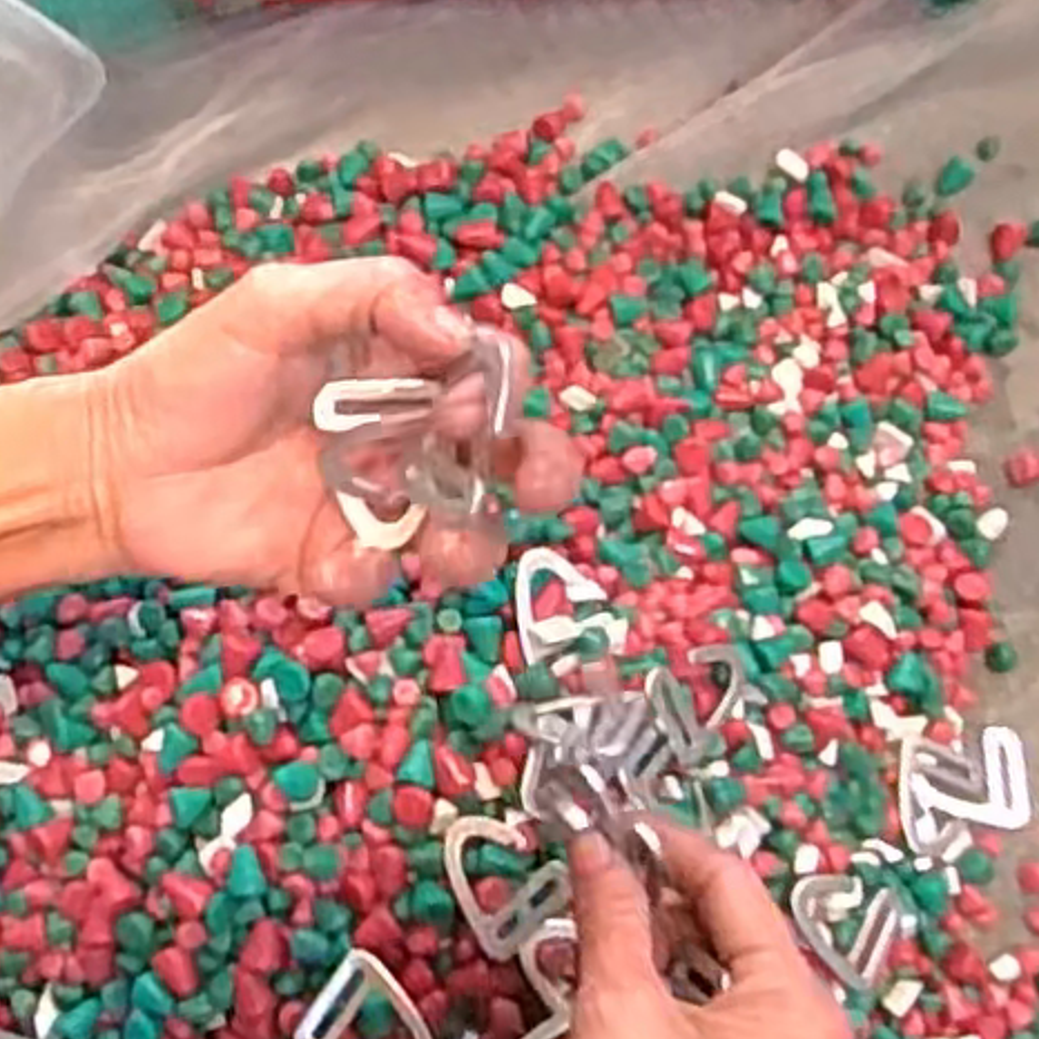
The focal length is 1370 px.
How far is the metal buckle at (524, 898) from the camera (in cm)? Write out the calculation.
Edges: (500, 820), (500, 961)
Actual span ≈ 4.5 cm
Span in pixels = 961 - 820 = 141 px
Distance from the camera = focal length × actual span / span in pixels = 1370 × 4.5 / 141 = 43.7 cm
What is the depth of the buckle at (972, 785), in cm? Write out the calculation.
Edges: (923, 732), (923, 860)
Actual span ≈ 4.8 cm
Span in pixels = 860 - 732 = 128 px
Distance from the camera = focal length × actual span / span in pixels = 1370 × 4.8 / 128 = 51.4 cm
